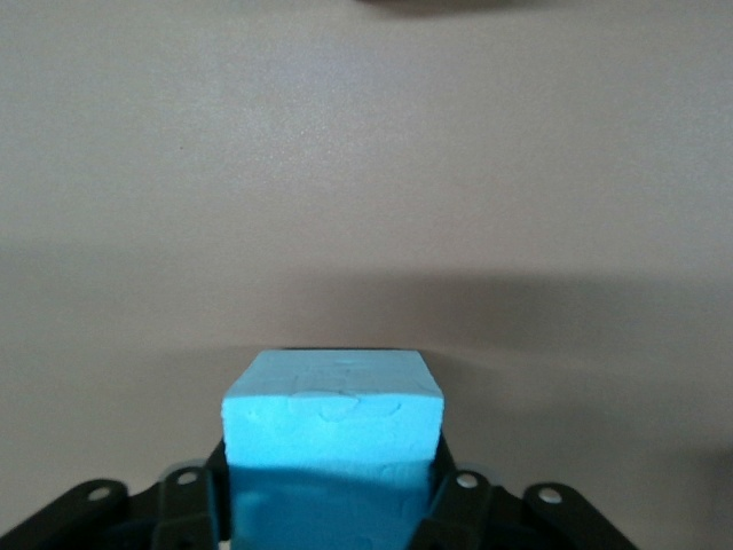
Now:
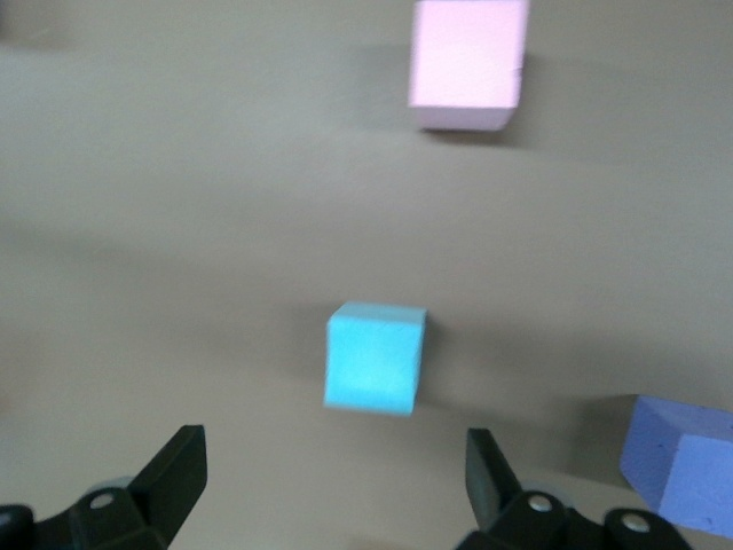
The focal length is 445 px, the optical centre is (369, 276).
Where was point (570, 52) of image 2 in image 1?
out of view
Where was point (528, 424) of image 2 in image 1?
[617, 510]
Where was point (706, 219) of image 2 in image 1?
out of view
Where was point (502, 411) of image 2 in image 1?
hidden
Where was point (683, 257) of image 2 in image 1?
out of view
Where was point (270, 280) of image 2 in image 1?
[130, 326]
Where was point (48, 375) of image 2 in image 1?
out of view
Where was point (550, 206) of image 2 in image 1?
[614, 122]
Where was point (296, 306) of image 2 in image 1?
[183, 366]
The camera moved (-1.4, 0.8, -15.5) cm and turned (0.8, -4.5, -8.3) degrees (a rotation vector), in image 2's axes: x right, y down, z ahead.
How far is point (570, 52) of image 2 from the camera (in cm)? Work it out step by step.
In image 1: out of view, so can't triangulate
Estimated depth ≈ 30.4 cm
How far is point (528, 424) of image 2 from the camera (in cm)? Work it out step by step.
In image 1: (617, 510)
Lens distortion: small
Without the rotation = (617, 510) rotated by (-0.8, 4.5, 8.3) degrees = (627, 567)
Disparity in y = 567 - 424 = 143 px
Pixels from centre = 567 - 276 = 291 px
Depth = (focal length × move down - pixels from centre × move ahead) / disparity = (445 × 0.8 - 291 × (-15.5)) / 143 = (356 - (-4510.5)) / 143 = 4866.5 / 143 = 34.0 cm
